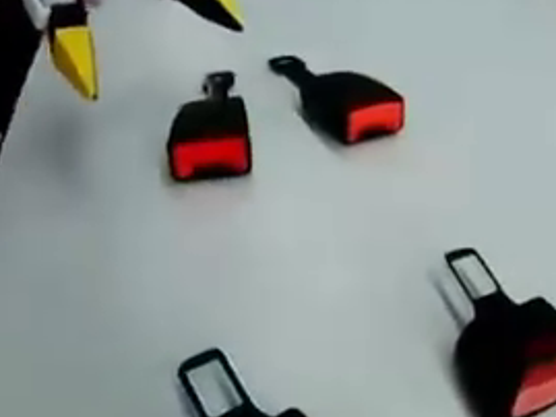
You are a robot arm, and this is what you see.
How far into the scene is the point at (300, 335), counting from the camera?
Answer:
About 18.7 cm
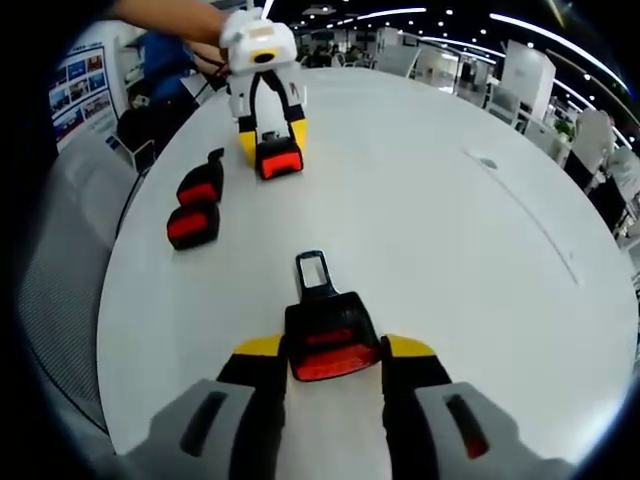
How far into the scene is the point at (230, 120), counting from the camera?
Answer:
About 41.1 cm
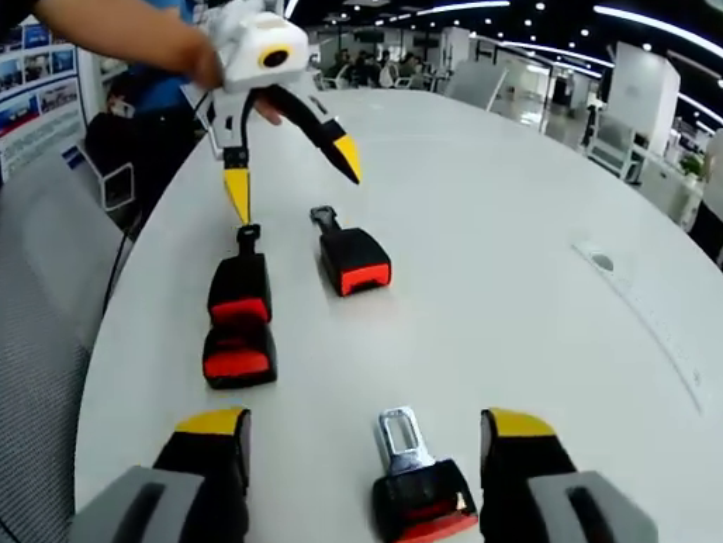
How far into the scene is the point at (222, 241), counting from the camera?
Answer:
About 32.1 cm
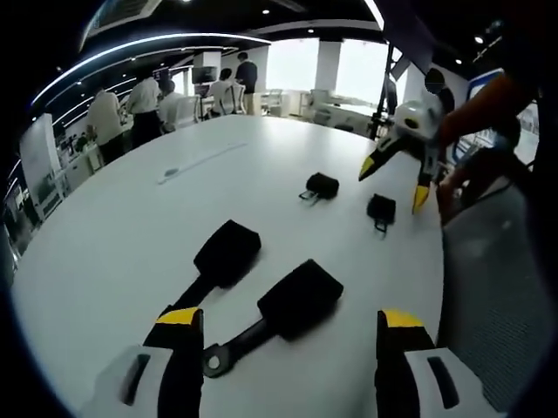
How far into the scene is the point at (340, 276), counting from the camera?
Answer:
About 20.6 cm
